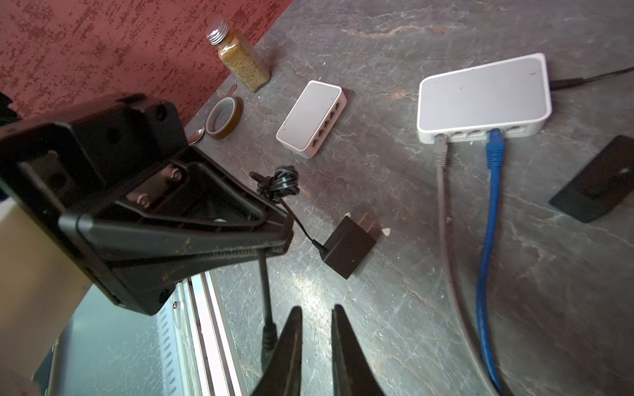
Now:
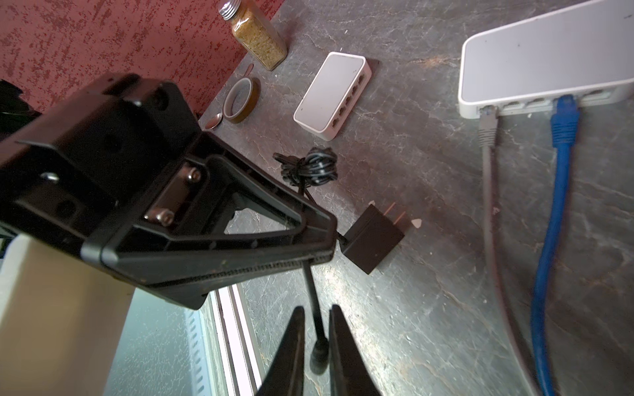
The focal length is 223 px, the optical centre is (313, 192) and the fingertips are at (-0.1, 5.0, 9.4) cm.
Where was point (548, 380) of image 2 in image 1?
[490, 357]
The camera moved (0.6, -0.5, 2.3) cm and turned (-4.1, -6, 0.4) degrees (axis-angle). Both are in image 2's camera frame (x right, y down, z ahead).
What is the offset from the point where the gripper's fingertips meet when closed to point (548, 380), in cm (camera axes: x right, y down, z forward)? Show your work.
In image 1: (490, 357)
Lens distortion: small
With the camera's turn undone = (490, 357) rotated by (4.1, 6, -0.4) degrees = (522, 346)
Parallax in y = 346 - 380 = -34 px
Pixels from centre = 346 - 192 = 154 px
Depth = (focal length × move down - pixels from centre × move ahead) / parallax = (223 × (-0.5) - 154 × 2.3) / (-34) = (-111.5 - 354.2) / (-34) = -465.7 / (-34) = 13.7 cm
Right of the camera ≈ 14.5 cm
Down from the camera ≈ 10.9 cm
Offset = (right, down, depth) - fingertips = (14.5, 10.9, 13.7) - (-0.1, 5.0, 9.4) = (14.6, 5.9, 4.3) cm
Between the fingers? no
